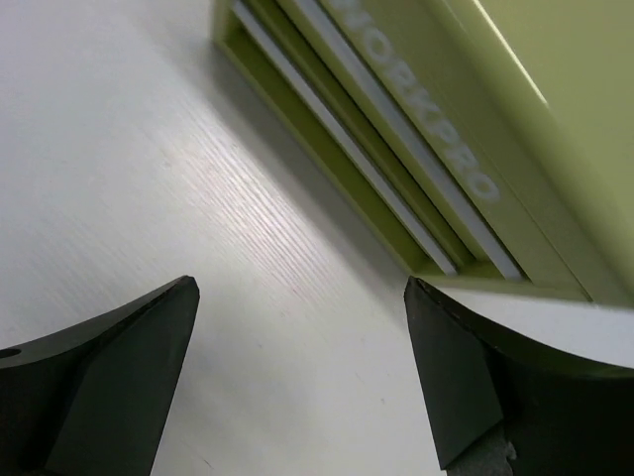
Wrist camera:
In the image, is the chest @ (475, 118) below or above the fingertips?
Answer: above
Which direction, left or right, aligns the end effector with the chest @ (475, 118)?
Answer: right
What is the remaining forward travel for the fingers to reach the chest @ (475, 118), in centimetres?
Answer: 6.8 centimetres
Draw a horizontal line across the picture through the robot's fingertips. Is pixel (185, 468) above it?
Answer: no
